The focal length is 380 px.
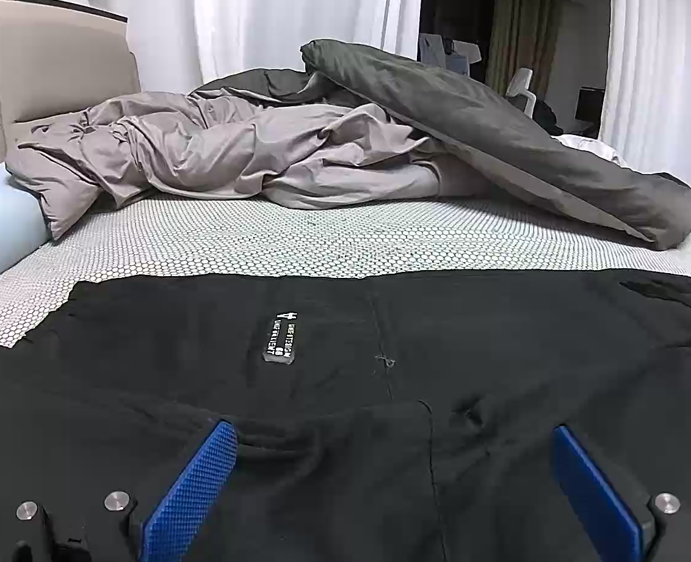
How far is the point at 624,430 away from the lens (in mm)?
200

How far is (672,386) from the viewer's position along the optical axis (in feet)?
0.744

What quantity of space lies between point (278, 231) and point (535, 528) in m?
0.581

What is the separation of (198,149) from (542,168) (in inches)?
30.39

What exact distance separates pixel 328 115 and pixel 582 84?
3.919 m

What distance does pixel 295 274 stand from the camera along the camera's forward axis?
20.10 inches

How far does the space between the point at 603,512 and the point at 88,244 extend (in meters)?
0.757

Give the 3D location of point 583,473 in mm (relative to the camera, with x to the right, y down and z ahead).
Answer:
(62, 49, 74)

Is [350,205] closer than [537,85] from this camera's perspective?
Yes

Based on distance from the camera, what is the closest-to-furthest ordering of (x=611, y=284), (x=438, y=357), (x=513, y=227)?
1. (x=438, y=357)
2. (x=611, y=284)
3. (x=513, y=227)

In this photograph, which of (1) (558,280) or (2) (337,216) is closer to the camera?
(1) (558,280)

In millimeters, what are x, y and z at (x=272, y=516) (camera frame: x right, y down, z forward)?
(-40, 115, 159)

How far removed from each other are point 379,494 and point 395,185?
2.373 feet

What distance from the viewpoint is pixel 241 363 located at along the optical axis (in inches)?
11.66

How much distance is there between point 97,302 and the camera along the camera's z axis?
361 mm

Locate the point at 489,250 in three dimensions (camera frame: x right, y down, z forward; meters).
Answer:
(0.239, -0.055, 0.596)

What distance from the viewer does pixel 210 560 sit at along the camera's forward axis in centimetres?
13.2

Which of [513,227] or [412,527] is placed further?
[513,227]

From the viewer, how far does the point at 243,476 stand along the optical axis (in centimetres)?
18.4

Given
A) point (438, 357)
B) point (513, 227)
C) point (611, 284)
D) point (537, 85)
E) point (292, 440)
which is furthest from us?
point (537, 85)

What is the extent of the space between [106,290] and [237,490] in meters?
0.326

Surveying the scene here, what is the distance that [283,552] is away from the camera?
0.459ft

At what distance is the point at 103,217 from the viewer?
28.01 inches
